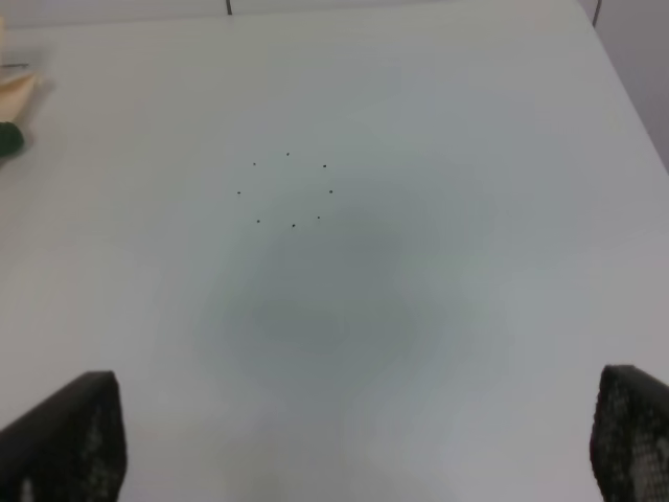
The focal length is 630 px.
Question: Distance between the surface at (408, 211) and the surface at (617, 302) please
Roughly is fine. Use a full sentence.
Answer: The vector from the surface at (408, 211) to the surface at (617, 302) has a length of 16 cm.

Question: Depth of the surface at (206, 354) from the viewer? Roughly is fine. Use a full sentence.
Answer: From where the picture was taken, the surface at (206, 354) is about 42 cm away.

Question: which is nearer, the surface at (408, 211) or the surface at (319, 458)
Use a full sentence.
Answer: Looking at the surface at (408, 211) and the surface at (319, 458), what sits nearer the lens is the surface at (319, 458).

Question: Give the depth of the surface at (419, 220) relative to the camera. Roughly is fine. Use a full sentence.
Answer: The surface at (419, 220) has a depth from the camera of 49 cm.

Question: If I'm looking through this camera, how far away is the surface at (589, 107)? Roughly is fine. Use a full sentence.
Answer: The distance from the camera to the surface at (589, 107) comes out to 58 cm.

